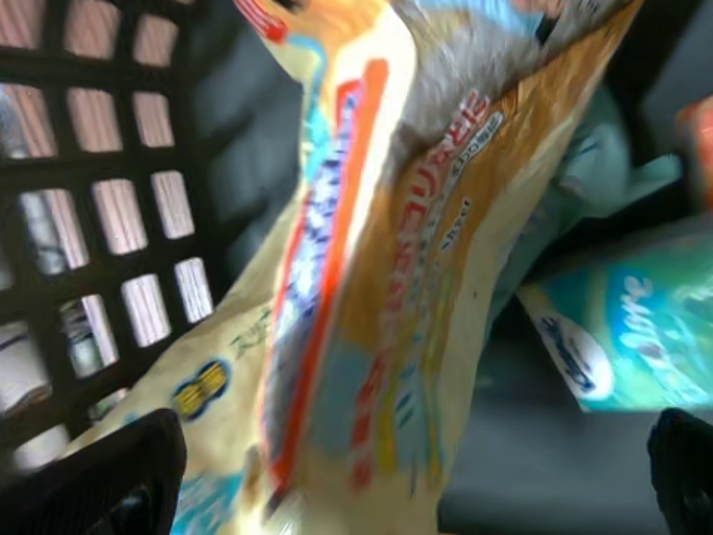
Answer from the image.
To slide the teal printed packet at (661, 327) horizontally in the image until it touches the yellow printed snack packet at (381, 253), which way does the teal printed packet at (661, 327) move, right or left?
Left
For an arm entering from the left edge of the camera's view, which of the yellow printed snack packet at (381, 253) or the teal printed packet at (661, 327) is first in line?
The yellow printed snack packet
